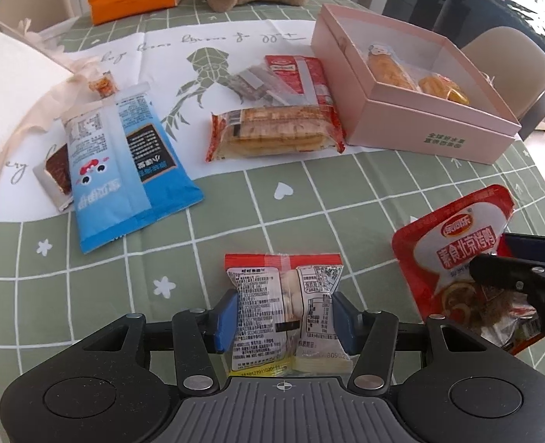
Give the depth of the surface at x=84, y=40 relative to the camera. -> 32.5 centimeters.
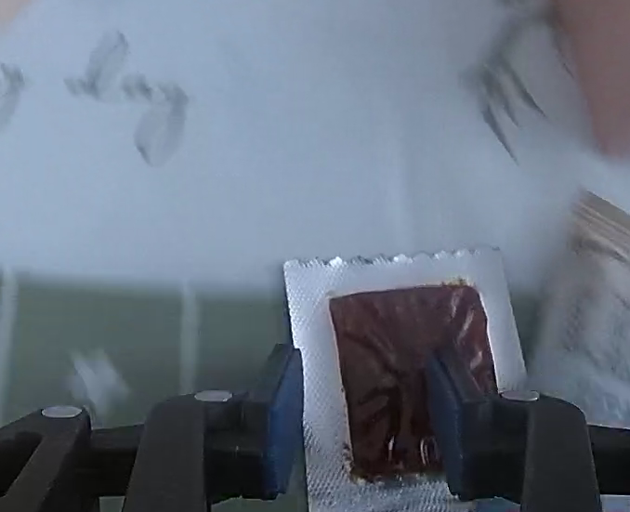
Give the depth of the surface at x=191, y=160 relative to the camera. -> 19.6 centimeters.
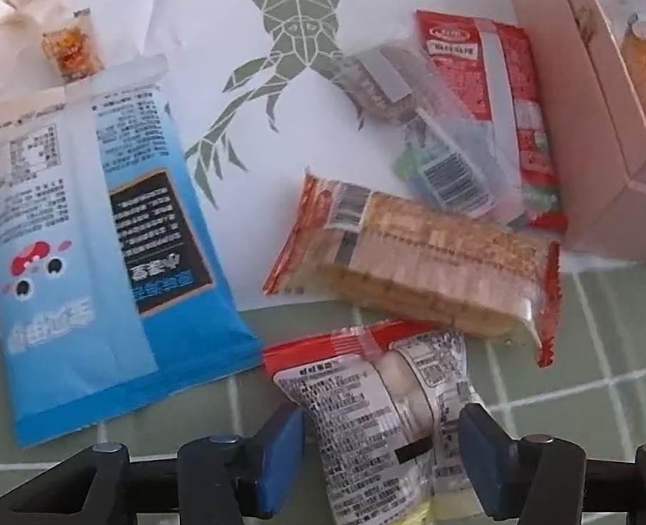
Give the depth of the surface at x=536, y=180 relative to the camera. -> 22.0 centimeters.
